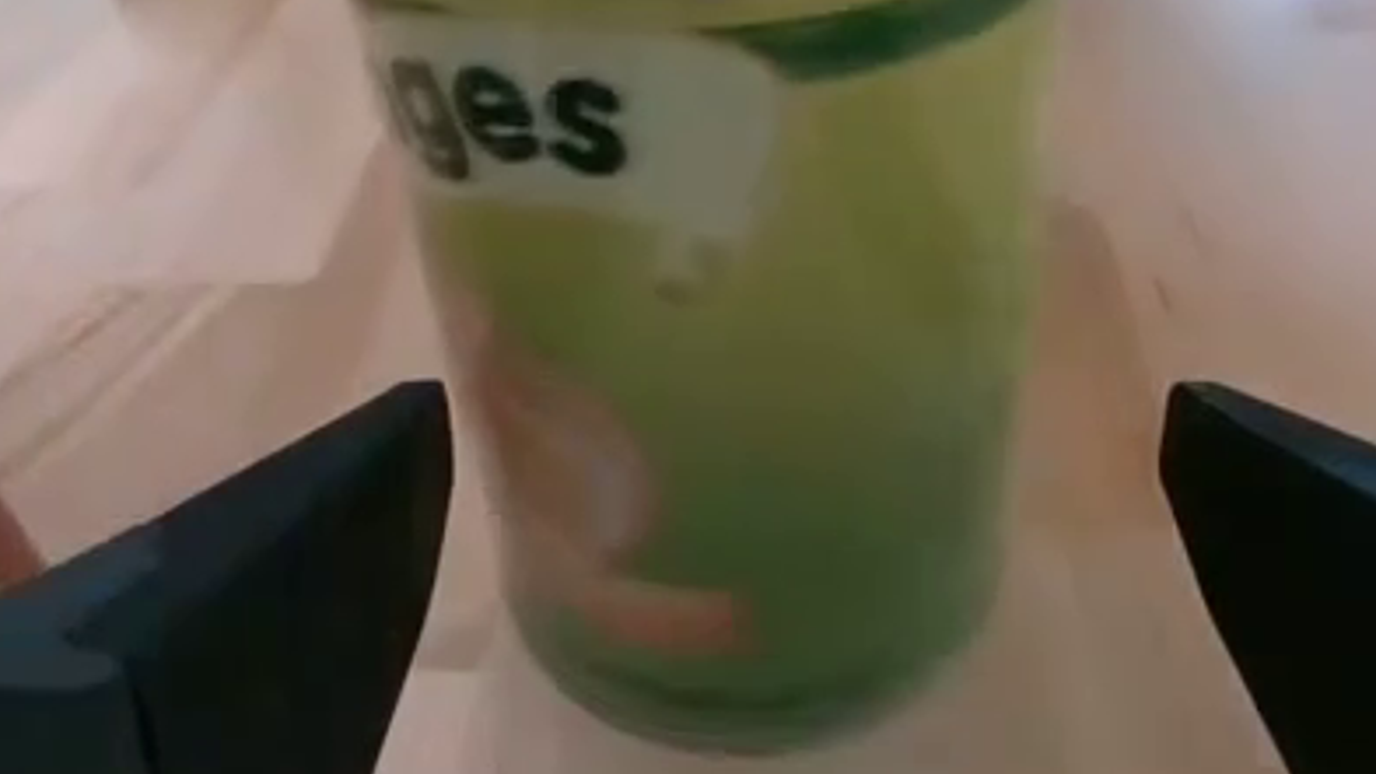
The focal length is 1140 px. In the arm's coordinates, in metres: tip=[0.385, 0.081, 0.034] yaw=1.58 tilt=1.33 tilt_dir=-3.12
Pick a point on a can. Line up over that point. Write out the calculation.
Can: pixel (712, 222)
Spot straight below the gripper: (825, 702)
Offset right in the image ≈ -0.009 m
Offset up in the image ≈ -0.008 m (measured in the arm's xy plane; from this camera angle, the point appears above the landing spot)
Image right, in the arm's axes = (cos(yaw), sin(yaw)) = (cos(1.58), sin(1.58)) = (-0.009, 1.000)
Image up, in the arm's axes = (-sin(yaw), cos(yaw)) = (-1.000, -0.009)
Move = offset right × image right + offset up × image up = -0.009 × (-0.009, 1.000) + (-0.008) × (-1.000, -0.009) = (0.008, -0.009) m
Target = tip + move = (0.385, 0.081) + (0.008, -0.009) = (0.393, 0.072) m
Length of the move = √(0.008² + (-0.009)²) = 0.012 m
Lined up before the move (within 0.02 m)? 0.012 < 0.02, so yes
